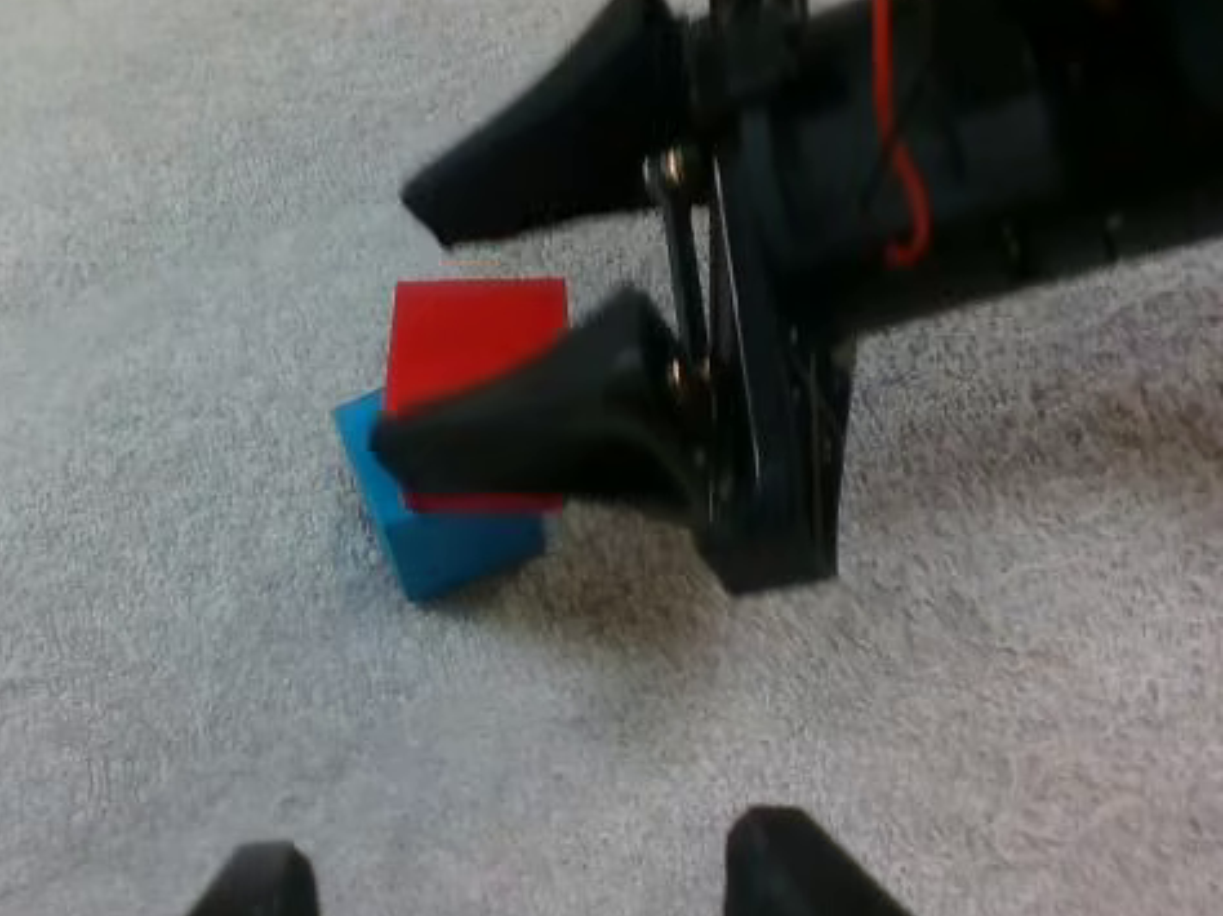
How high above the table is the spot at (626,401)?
0.108m
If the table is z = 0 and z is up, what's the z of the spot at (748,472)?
0.099m
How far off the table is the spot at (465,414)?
0.089m
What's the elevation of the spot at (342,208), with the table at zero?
0.000m
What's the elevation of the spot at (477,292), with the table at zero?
0.069m
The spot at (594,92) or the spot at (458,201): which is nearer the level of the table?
The spot at (458,201)
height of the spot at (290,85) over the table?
0.000m
